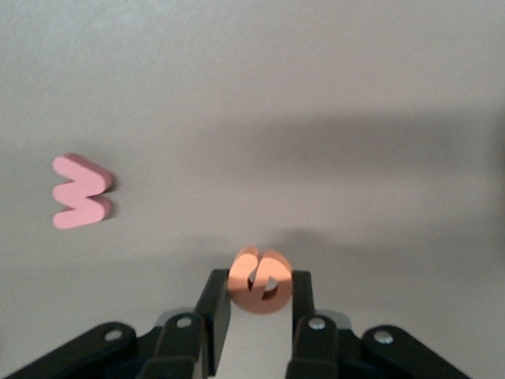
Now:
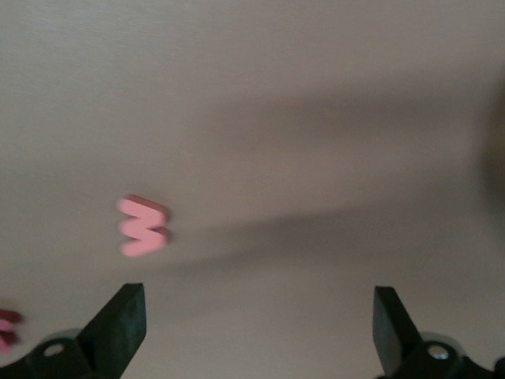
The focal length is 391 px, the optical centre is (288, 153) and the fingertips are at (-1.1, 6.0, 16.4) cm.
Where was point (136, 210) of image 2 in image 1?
[74, 172]
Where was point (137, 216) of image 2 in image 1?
[74, 179]
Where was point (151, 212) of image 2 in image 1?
[92, 177]
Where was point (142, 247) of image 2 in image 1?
[74, 218]
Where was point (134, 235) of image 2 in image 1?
[67, 201]
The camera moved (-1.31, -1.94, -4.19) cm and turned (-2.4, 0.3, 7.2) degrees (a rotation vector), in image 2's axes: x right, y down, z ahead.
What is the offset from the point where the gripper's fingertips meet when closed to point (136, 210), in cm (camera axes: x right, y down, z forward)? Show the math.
Match in image 1: (74, 172)
Lens distortion: small
Without the rotation = (74, 172) rotated by (2.4, -0.3, -7.2) degrees = (75, 182)
Parallax in x = 75 - 136 = -61 px
Pixels from centre = 75 - 288 = -213 px
Depth = (focal length · move right - pixels from centre · move ahead) / parallax = (391 · (-1.31) - (-213) · (-4.19)) / (-61) = (-512.21 - 892.47) / (-61) = -1404.68 / (-61) = 23.0 cm
Right of the camera = (x - centre x) · depth / focal length = (136 - 288) · 23.0 / 391 = -8.9 cm
Down from the camera = (y - centre y) · depth / focal length = (210 - 153) · 23.0 / 391 = 3.4 cm
From the fingertips = (right, down, depth) - fingertips = (-8.9, 3.4, 23.0) - (-1.1, 6.0, 16.4) = (-7.8, -2.6, 6.6) cm
Would the fingertips close on that exact spot? no
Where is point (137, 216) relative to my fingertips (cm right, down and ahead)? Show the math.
Match in image 1: (74, 179)
Lens distortion: small
Without the rotation = (74, 179) rotated by (2.4, -0.3, -7.2) degrees = (76, 189)
Parallax in x = 76 - 137 = -61 px
Pixels from centre = 76 - 288 = -212 px
Depth = (focal length · move right - pixels from centre · move ahead) / parallax = (391 · (-1.31) - (-212) · (-4.19)) / (-61) = (-512.21 - 888.28) / (-61) = -1400.49 / (-61) = 23.0 cm
Right of the camera = (x - centre x) · depth / focal length = (137 - 288) · 23.0 / 391 = -8.9 cm
Down from the camera = (y - centre y) · depth / focal length = (216 - 153) · 23.0 / 391 = 3.7 cm
From the fingertips = (right, down, depth) - fingertips = (-8.9, 3.7, 23.0) - (-1.1, 6.0, 16.4) = (-7.8, -2.3, 6.6) cm
Would the fingertips close on that exact spot? no
